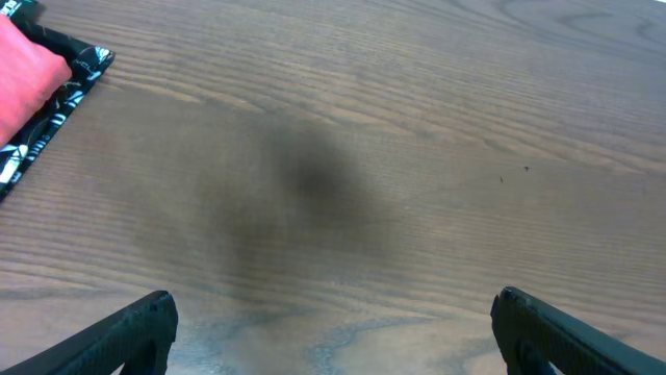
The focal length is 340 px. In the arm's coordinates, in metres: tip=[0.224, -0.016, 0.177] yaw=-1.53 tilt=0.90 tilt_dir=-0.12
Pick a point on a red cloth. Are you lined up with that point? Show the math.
Red cloth: pixel (35, 71)
Where the gripper would land, going straight down: (285, 329)
Error right in the image ≈ -0.199 m
Error up in the image ≈ 0.170 m
Image right, in the arm's axes = (cos(yaw), sin(yaw)) = (cos(-1.53), sin(-1.53)) = (0.041, -0.999)
Image up, in the arm's axes = (-sin(yaw), cos(yaw)) = (0.999, 0.041)
Move = error right · image right + error up · image up = -0.199 · (0.041, -0.999) + 0.170 · (0.999, 0.041) = (0.162, 0.206) m
Goal = tip + move = (0.224, -0.016) + (0.162, 0.206) = (0.386, 0.190) m
Length of the move = √(0.162² + 0.206²) = 0.262 m
Lined up (within 0.02 m)? 0.262 ≥ 0.02, so no
